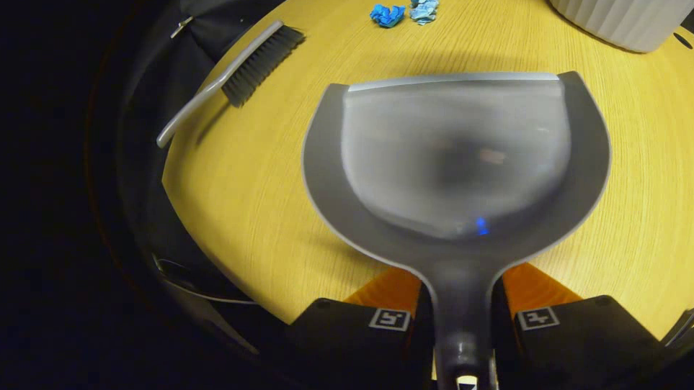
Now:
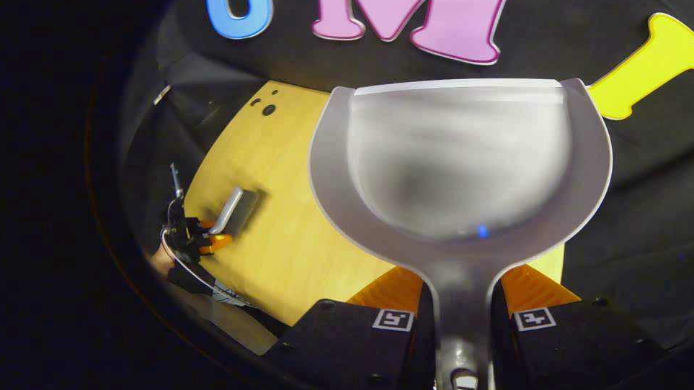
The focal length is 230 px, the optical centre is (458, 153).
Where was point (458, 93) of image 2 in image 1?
moved
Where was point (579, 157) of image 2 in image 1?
moved
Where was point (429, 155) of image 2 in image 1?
moved
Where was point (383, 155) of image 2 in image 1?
moved
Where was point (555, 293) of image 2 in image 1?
on the gripper
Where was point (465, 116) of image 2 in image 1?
moved
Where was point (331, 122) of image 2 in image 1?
moved
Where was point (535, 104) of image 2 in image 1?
moved
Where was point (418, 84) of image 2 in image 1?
moved
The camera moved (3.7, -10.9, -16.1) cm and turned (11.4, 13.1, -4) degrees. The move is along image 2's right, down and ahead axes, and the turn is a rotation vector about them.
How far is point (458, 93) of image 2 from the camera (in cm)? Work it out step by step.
In image 1: it moved, so can't triangulate
Depth by eye ≈ 17.5 cm
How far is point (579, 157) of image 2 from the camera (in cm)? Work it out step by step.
In image 1: it moved, so can't triangulate
Depth by eye ≈ 14.8 cm
